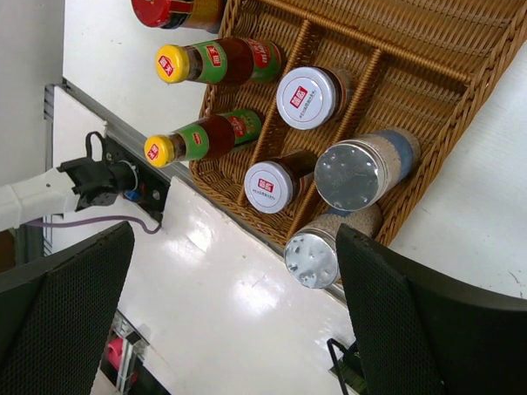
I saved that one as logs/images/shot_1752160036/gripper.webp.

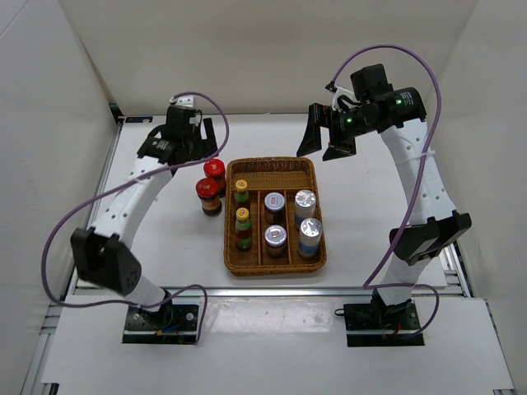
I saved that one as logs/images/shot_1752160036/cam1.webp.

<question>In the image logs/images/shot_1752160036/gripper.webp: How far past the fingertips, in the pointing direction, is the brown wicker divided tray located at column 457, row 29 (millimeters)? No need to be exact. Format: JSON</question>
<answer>{"value_mm": 251}</answer>
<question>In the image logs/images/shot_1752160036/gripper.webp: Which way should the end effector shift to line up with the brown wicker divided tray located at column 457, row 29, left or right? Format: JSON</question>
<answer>{"value": "right"}</answer>
